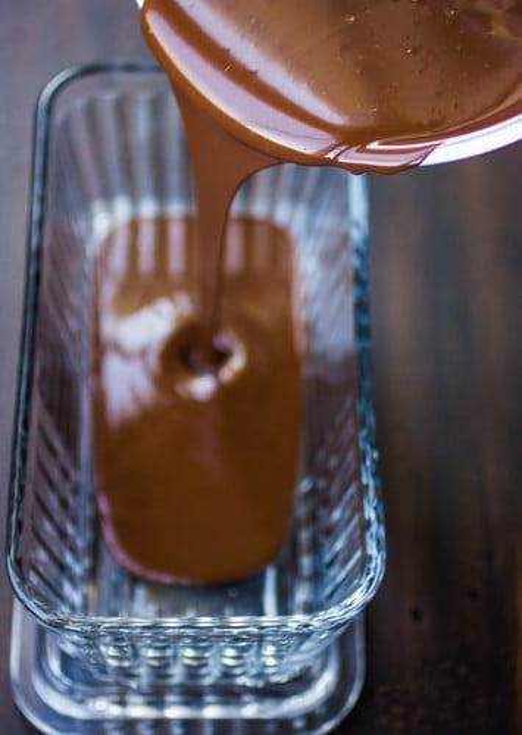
**I'd like to know the width of the glass dish rim at 24,410.**
13.7 centimetres

**The glass dish rim at 24,410 is how far from the camera?**
64.3 centimetres

